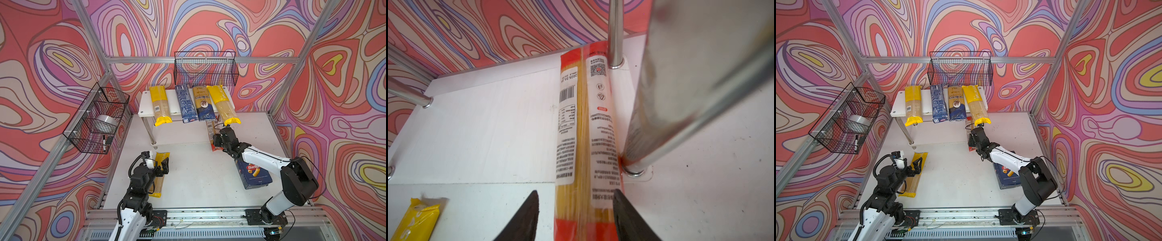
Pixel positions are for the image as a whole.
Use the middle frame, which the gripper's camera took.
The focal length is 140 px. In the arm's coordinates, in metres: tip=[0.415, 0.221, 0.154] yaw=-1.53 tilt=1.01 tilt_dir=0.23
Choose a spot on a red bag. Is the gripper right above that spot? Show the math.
Red bag: at (583, 125)
Where the gripper would land: (583, 197)
Error right in the image ≈ 0.003 m
Error up in the image ≈ 0.072 m
Image right, in the arm's axes = (cos(yaw), sin(yaw)) = (cos(-1.53), sin(-1.53)) = (0.041, -0.999)
Image up, in the arm's axes = (-sin(yaw), cos(yaw)) = (0.999, 0.041)
Move = error right * image right + error up * image up = 0.003 * (0.041, -0.999) + 0.072 * (0.999, 0.041) = (0.072, 0.000) m
New position = tip + move = (0.415, 0.221) + (0.072, 0.000) = (0.487, 0.221) m
Length of the move = sqrt(0.072^2 + 0.000^2) = 0.072 m
Lined up (within 0.02 m)? 0.072 >= 0.02, so no
